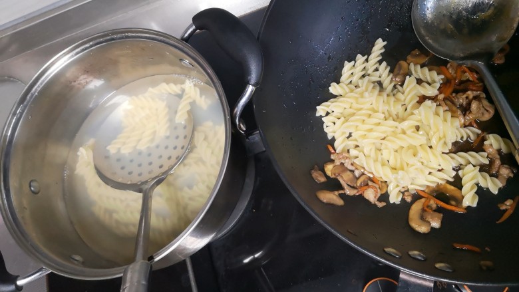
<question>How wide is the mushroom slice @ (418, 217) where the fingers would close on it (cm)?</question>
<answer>2.6 centimetres</answer>
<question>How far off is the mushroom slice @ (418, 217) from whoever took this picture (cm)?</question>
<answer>42.6 centimetres</answer>
